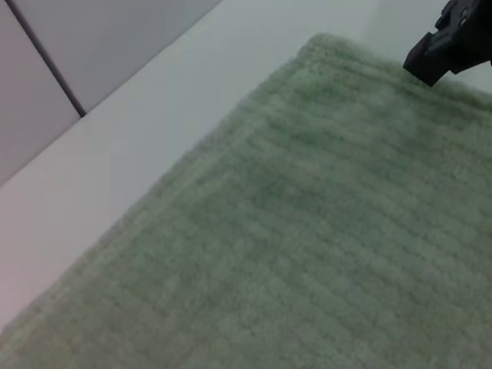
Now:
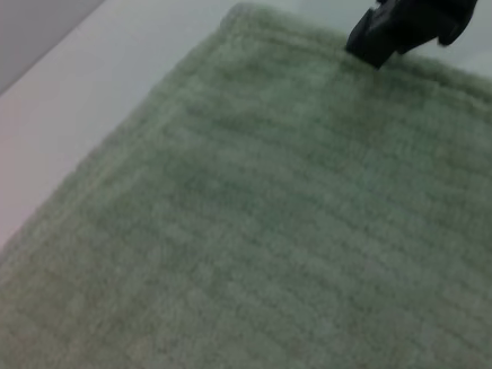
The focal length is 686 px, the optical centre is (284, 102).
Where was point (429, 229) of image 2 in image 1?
[480, 240]
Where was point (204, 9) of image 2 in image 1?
[284, 37]
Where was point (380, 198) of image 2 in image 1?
[438, 211]
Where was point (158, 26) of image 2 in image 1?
[242, 50]
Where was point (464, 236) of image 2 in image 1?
out of view
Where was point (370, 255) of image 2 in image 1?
[427, 259]
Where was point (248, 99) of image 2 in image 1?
[323, 119]
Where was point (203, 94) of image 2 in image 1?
[283, 111]
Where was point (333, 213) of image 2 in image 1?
[396, 221]
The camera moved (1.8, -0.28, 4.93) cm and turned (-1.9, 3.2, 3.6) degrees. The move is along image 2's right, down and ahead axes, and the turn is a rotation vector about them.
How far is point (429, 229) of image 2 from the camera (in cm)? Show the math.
Match in image 1: (480, 240)
Lens distortion: small
Corrected for the turn = (480, 240) rotated by (1.9, -3.2, -3.6) degrees = (446, 204)
Shift in y = 204 - 229 = -25 px
Pixels from centre = 204 - 102 = 102 px
Depth = (focal length · move down - pixels from centre · move ahead) / shift = (686 · (-0.28) - 102 · 4.93) / (-25) = (-192.08 - 502.86) / (-25) = -694.94 / (-25) = 27.8 cm
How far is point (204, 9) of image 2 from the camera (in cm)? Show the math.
Match in image 1: (284, 37)
Lens distortion: small
Corrected for the turn = (284, 37) rotated by (1.9, -3.2, -3.6) degrees = (241, 15)
Shift in x = 241 - 204 = 37 px
Pixels from centre = 241 - 284 = -43 px
Depth = (focal length · move right - pixels from centre · move ahead) / shift = (686 · 1.8 - (-43) · 4.93) / 37 = (1234.8 - (-211.99)) / 37 = 1446.79 / 37 = 39.1 cm
